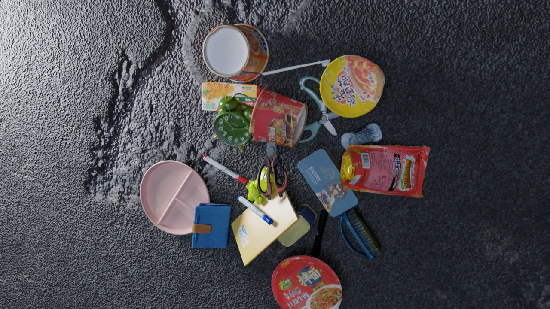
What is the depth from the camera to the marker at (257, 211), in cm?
106.4
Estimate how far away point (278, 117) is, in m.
0.904
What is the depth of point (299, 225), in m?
1.014
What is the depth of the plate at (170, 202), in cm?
116.3
